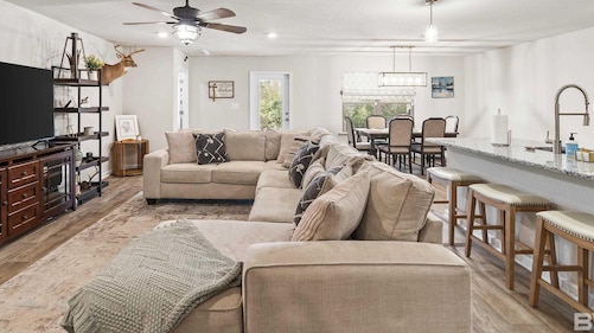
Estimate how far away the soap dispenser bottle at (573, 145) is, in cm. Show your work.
Endpoints: (574, 133), (568, 157)
Real size ≈ 16.5 cm
Size in pixels = √((574 − 568)² + (157 − 133)²) = 25 px
Focal length ≈ 370 px
Depth = focal length × real size ÷ size in pixels = 370 × 16.5 ÷ 25 = 244.2 cm
